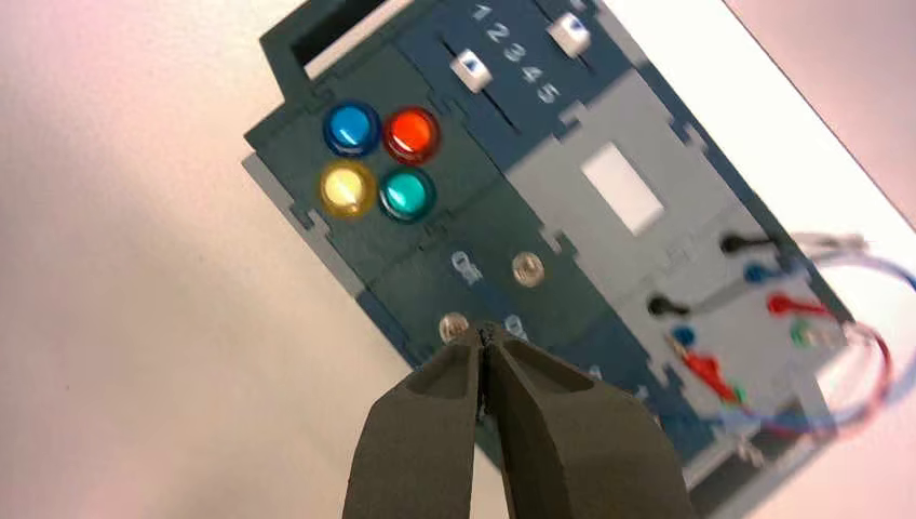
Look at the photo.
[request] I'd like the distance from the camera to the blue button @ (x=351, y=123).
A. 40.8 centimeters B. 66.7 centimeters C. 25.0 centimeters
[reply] C. 25.0 centimeters
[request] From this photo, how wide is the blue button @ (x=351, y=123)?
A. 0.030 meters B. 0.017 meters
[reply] A. 0.030 meters
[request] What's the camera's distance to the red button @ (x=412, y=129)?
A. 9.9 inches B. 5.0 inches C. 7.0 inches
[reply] A. 9.9 inches
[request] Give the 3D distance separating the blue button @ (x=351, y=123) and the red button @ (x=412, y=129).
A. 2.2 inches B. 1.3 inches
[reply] B. 1.3 inches
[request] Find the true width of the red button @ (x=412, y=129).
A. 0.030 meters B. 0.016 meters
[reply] A. 0.030 meters
